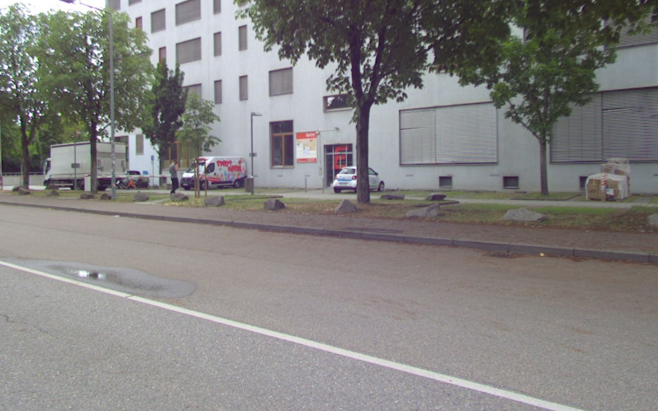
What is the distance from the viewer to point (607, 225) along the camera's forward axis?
36.3ft

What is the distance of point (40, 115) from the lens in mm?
28293

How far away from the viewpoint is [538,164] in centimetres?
2777

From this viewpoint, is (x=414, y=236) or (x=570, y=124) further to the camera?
(x=570, y=124)

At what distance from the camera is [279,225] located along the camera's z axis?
12403 millimetres

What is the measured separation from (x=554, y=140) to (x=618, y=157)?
9.42ft

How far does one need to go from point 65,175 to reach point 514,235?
113 feet

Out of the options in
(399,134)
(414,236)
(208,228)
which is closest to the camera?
(414,236)

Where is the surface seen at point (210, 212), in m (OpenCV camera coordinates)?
(-3.91, 0.23, 16.22)

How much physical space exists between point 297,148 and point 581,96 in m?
18.4

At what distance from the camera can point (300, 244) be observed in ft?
33.8

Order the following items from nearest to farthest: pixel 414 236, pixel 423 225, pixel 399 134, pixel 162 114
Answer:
pixel 414 236 < pixel 423 225 < pixel 399 134 < pixel 162 114

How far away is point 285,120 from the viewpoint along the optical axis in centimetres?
3672

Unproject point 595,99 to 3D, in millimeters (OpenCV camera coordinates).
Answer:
(13046, -5138, 26180)

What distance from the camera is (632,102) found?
25.5m

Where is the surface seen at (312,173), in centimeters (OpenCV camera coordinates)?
(-123, -219, 3568)

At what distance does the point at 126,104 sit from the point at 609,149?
2458cm

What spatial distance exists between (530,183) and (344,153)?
13.9 m

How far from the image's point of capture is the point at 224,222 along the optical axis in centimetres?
1352

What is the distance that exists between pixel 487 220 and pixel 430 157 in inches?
755

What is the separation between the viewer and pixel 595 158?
26430 mm

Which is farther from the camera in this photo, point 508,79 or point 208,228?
point 508,79

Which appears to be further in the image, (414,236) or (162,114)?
(162,114)
